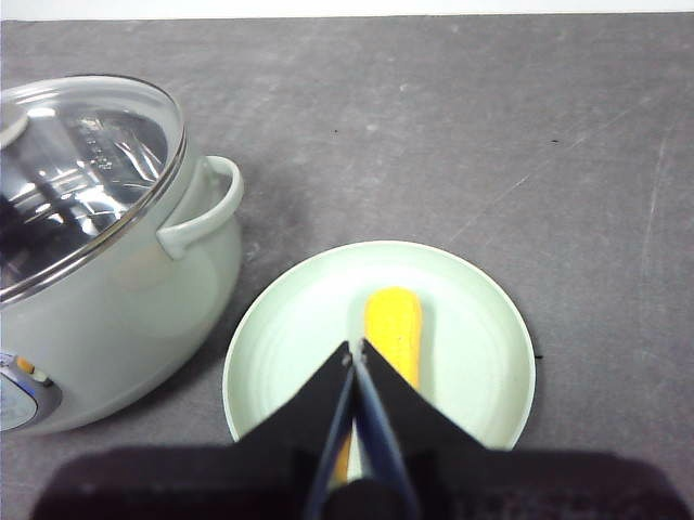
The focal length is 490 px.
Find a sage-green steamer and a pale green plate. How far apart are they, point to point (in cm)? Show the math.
Sage-green steamer: pixel (140, 293), depth ≈ 28.4 cm
Pale green plate: pixel (282, 325), depth ≈ 36.7 cm
Gap in the image plane ≈ 7.6 cm
Depth gap = 36.7 − 28.4 = 8.3 cm
Distance = √(gap in the image plane² + depth gap²) = √(7.6² + 8.3²) = 11.3 cm
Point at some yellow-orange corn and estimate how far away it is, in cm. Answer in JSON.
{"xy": [394, 327], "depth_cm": 31.5}
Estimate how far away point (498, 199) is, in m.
0.440
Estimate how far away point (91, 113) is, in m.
0.399
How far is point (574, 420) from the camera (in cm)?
30.1
